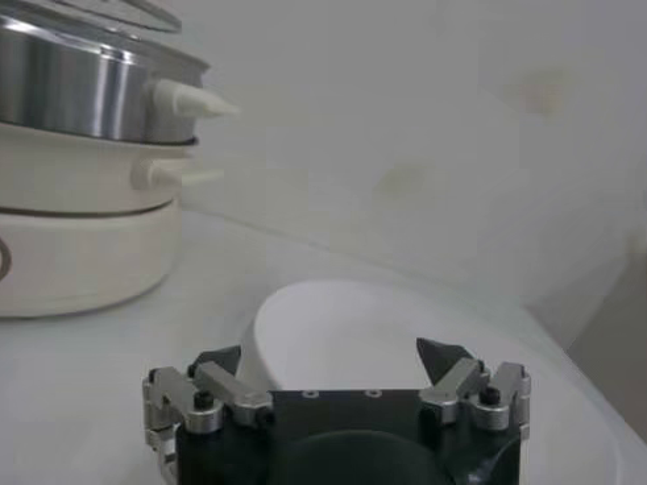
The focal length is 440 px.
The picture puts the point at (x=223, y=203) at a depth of 0.716 metres.
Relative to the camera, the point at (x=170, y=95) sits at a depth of 0.322 metres.
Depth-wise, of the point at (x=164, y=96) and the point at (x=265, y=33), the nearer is the point at (x=164, y=96).
